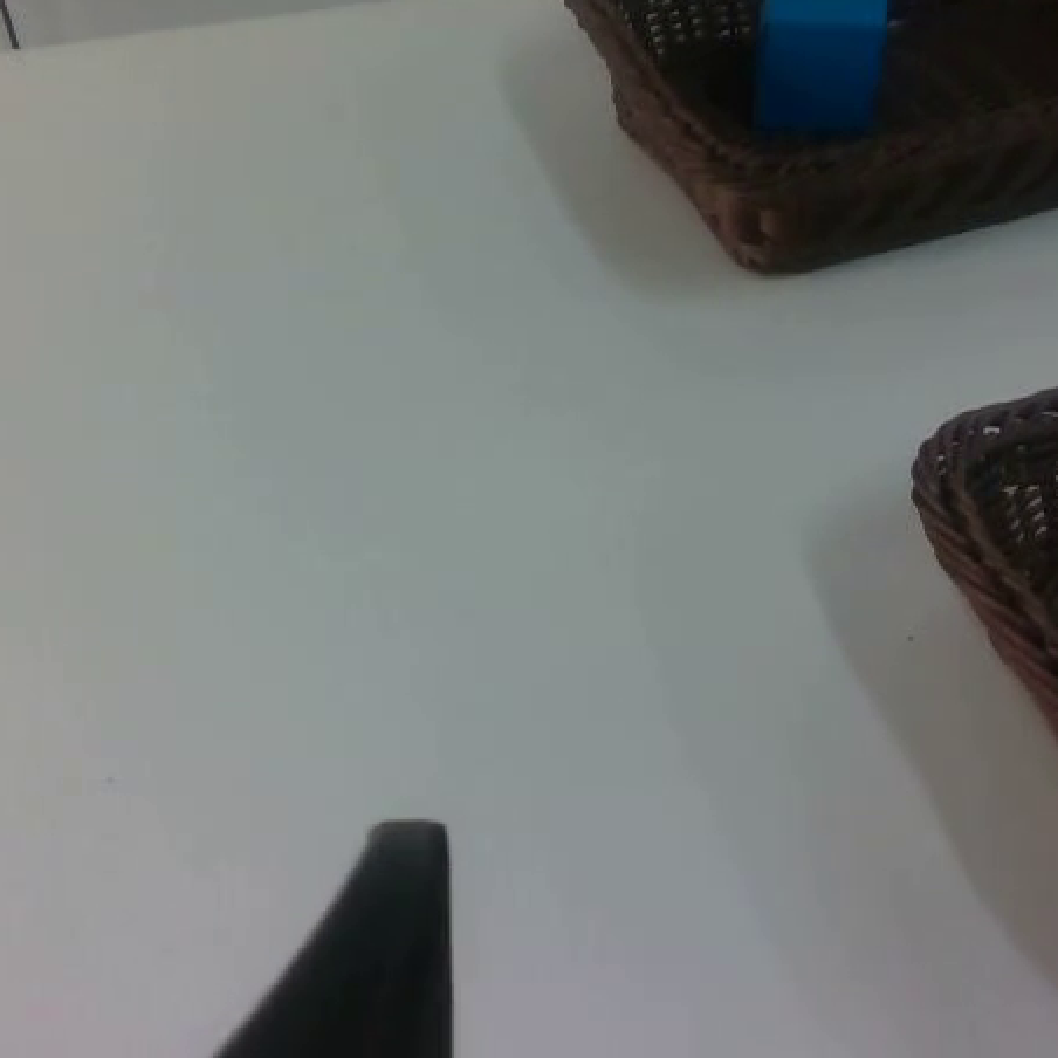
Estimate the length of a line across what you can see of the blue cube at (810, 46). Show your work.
Real span ≈ 5.0 cm
Edge pixels: (760, 43), (883, 52)
Span in the image = √((883 - 760)² + (52 - 43)²) = 123 px
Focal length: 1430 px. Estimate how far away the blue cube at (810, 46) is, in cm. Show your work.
Depth = focal length × real span / span in the image = 1430 × 5.0 / 123 = 58.1 cm
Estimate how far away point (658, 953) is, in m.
0.410
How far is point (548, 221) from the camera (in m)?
0.627
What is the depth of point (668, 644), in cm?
47.9
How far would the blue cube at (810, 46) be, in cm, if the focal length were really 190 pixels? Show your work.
Depth = focal length × real span / span in the image = 190 × 5.0 / 123 = 7.7 cm
